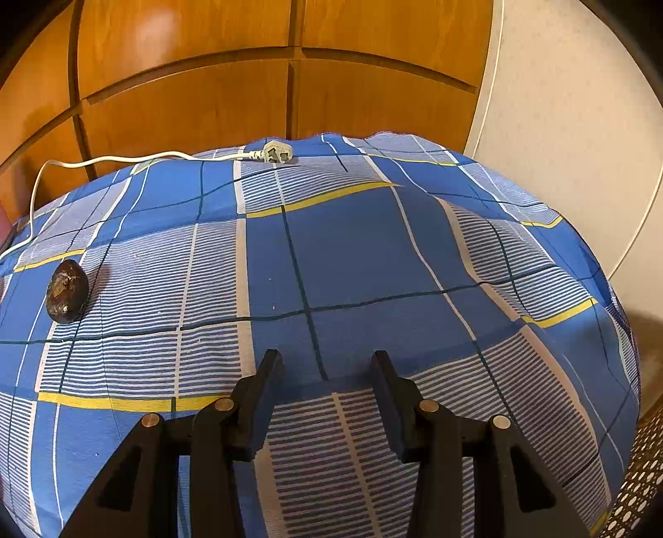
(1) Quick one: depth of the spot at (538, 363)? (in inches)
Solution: 4.6 inches from the camera.
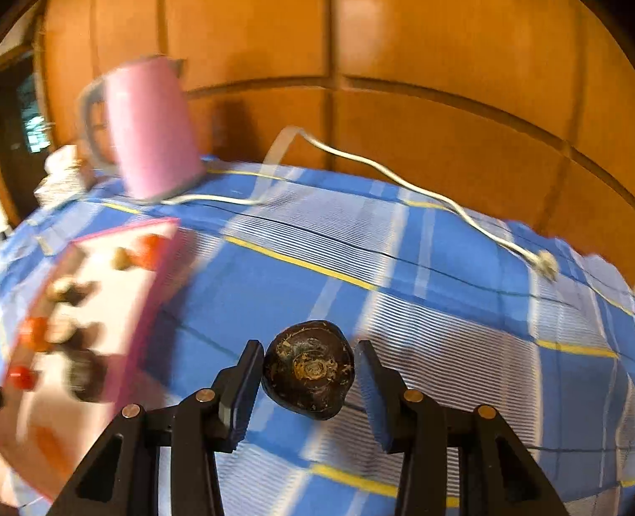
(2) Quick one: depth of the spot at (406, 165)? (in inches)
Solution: 14.6 inches from the camera.
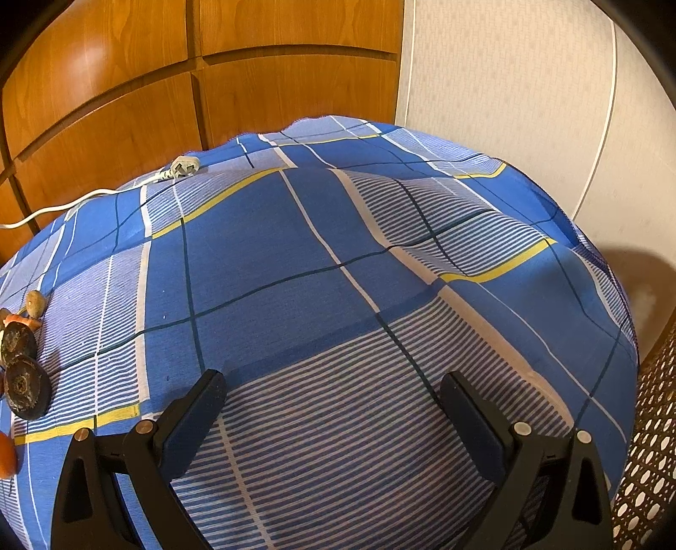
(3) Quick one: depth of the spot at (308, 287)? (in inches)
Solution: 5.9 inches from the camera.
